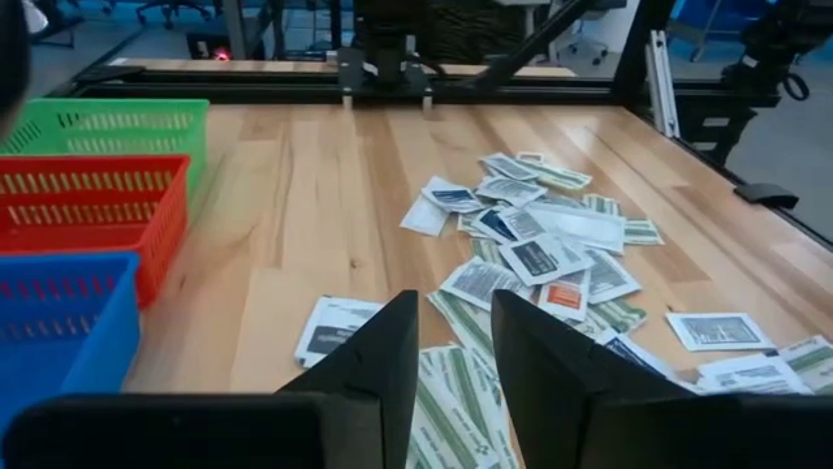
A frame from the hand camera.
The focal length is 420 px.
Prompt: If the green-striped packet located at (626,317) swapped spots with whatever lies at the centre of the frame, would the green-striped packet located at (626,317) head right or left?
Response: Left.

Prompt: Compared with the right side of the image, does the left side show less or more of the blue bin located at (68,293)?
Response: More.

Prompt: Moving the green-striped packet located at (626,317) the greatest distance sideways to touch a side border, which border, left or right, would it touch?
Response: Left.

